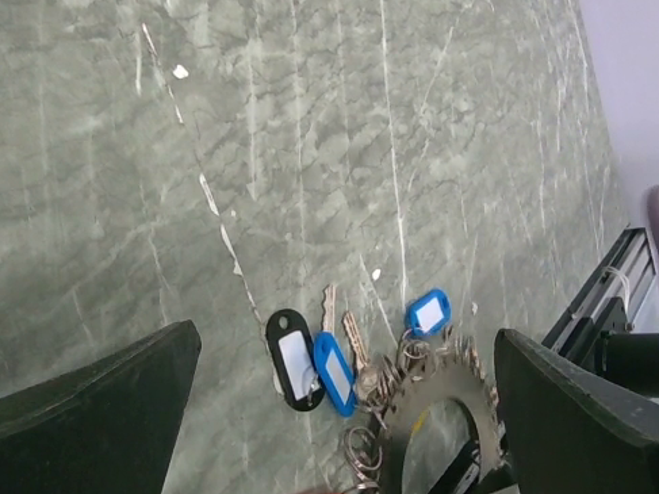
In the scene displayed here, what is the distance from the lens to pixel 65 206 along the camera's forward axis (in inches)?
7.34

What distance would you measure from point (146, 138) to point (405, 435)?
0.20m

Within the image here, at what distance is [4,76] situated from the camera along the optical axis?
17.9cm

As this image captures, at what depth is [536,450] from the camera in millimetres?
108

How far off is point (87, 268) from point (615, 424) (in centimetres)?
17.0

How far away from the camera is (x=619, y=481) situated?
71 mm

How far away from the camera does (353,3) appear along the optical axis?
31.5cm

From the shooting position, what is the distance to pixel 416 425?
300mm

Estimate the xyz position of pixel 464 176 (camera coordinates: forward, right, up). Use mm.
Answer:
(381, 98, 51)

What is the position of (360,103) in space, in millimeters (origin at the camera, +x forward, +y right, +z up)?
(308, 18, 82)

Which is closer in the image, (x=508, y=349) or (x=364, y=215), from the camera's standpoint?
(x=508, y=349)

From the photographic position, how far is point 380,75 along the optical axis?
32.5cm

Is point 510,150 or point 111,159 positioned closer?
point 111,159

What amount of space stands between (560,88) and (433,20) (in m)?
0.24

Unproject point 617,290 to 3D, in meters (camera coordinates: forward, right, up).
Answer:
(0.592, 0.335, -0.050)

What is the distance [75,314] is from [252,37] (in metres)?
0.15

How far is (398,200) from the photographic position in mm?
321

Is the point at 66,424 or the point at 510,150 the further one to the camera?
the point at 510,150

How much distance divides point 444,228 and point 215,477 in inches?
8.48

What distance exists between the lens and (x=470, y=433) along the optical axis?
0.34m

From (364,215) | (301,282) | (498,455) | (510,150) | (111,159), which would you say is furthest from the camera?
(510,150)

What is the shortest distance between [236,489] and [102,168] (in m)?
0.14

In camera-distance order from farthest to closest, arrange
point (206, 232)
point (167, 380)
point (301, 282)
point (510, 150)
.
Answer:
point (510, 150) → point (301, 282) → point (206, 232) → point (167, 380)
